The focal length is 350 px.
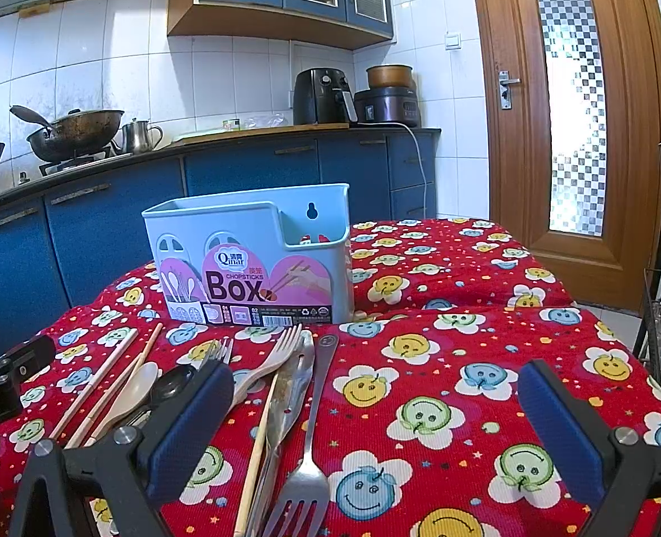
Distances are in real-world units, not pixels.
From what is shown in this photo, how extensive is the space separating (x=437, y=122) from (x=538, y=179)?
58.1 cm

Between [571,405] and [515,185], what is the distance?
1542 millimetres

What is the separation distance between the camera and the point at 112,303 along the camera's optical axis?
1.255ft

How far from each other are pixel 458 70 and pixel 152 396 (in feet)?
5.60

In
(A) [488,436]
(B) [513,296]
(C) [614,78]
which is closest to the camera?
(A) [488,436]

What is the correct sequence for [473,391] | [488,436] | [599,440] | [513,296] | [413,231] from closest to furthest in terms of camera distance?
[599,440], [488,436], [473,391], [513,296], [413,231]

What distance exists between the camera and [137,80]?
1.04 meters

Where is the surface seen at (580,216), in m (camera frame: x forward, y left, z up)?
(1.186, -1.066, 0.226)

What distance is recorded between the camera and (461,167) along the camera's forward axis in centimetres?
153.4

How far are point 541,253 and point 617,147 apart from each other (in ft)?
2.00

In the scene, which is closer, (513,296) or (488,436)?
(488,436)

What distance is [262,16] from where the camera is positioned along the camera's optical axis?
3.576 feet

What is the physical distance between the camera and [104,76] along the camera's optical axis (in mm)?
949

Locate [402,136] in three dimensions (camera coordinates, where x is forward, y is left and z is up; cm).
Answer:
(139.5, -30.1, 57.1)

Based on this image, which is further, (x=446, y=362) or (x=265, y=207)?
(x=265, y=207)

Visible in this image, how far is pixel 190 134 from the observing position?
1.23 metres

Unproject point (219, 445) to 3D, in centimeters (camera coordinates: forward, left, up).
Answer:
(16.5, 6.3, -9.6)

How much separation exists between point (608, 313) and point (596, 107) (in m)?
0.90

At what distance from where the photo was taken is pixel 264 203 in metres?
0.25

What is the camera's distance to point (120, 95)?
101.6cm

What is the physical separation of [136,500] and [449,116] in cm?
174.7

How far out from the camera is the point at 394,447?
0.488 feet

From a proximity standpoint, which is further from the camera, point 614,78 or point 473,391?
point 614,78
